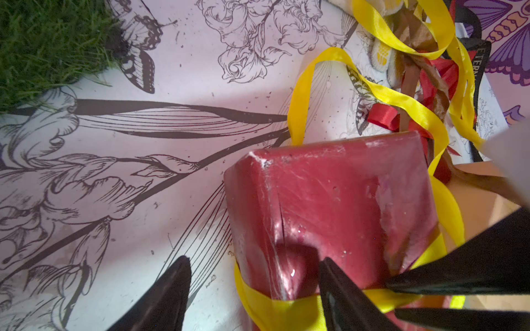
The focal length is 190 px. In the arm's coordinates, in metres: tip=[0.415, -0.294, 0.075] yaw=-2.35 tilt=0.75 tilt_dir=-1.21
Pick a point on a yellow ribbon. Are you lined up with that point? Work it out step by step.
Yellow ribbon: at (280, 309)
Where the gripper would land, going straight down: (256, 267)
Gap right in the image ≈ 0.008 m
Gap up in the image ≈ -0.015 m
Image right, in the arm's axes = (cos(yaw), sin(yaw)) = (cos(-2.35), sin(-2.35)) = (-0.703, -0.711)
Image up, in the arm's axes = (-sin(yaw), cos(yaw)) = (0.711, -0.703)
Move = gap right × image right + gap up × image up = 0.008 × (-0.703, -0.711) + (-0.015) × (0.711, -0.703) = (-0.016, 0.005) m
New position = tip + move = (0.415, -0.294) + (-0.016, 0.005) = (0.399, -0.289) m
Distance to move = √((-0.016)² + 0.005²) = 0.017 m
Lined up (within 0.02 m)? 0.017 < 0.02, so yes
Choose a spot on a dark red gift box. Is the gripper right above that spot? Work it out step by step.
Dark red gift box: at (344, 200)
Where the gripper would land, going straight down: (256, 267)
Gap right in the image ≈ 0.044 m
Gap up in the image ≈ 0.031 m
Image right, in the arm's axes = (cos(yaw), sin(yaw)) = (cos(-2.35), sin(-2.35)) = (-0.703, -0.711)
Image up, in the arm's axes = (-sin(yaw), cos(yaw)) = (0.711, -0.703)
Move = gap right × image right + gap up × image up = 0.044 × (-0.703, -0.711) + 0.031 × (0.711, -0.703) = (-0.009, -0.053) m
New position = tip + move = (0.415, -0.294) + (-0.009, -0.053) = (0.406, -0.347) m
Distance to move = √((-0.009)² + (-0.053)²) = 0.054 m
Lined up (within 0.02 m)? 0.054 ≥ 0.02, so no
